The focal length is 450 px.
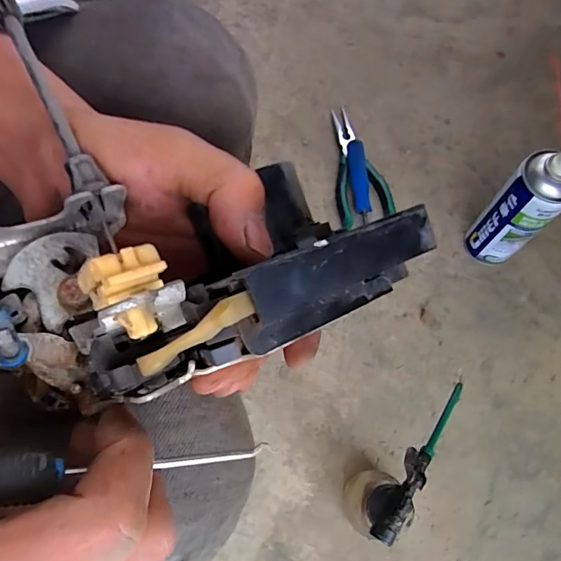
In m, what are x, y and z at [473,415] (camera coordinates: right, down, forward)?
(0.233, 0.164, 0.522)

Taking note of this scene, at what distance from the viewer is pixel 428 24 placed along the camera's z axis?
0.747 meters

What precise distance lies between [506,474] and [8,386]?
52.9 cm

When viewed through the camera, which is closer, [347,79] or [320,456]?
[320,456]

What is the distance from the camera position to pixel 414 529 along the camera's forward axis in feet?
1.570

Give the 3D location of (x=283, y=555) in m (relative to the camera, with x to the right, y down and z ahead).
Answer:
(0.004, 0.305, 0.473)

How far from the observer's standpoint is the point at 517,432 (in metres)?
0.513

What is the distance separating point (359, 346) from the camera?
0.547 metres

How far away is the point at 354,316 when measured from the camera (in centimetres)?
55.1

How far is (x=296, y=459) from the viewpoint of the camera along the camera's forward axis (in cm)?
50.7

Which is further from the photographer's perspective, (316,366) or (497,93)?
(497,93)

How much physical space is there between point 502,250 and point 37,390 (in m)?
0.536

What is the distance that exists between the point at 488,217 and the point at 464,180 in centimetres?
13.0

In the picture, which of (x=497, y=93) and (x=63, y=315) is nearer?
(x=63, y=315)

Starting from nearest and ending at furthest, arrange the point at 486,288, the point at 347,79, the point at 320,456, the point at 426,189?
the point at 320,456
the point at 486,288
the point at 426,189
the point at 347,79

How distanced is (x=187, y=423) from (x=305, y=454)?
0.368 metres

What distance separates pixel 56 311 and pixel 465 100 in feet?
2.334

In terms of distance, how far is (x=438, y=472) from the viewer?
1.657 ft

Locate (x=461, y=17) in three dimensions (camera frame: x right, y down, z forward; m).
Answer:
(0.296, -0.425, 0.753)

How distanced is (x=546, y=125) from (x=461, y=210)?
0.205m

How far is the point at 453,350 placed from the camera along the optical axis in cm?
54.6

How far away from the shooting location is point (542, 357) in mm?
531

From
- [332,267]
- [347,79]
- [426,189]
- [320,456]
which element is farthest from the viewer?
[347,79]
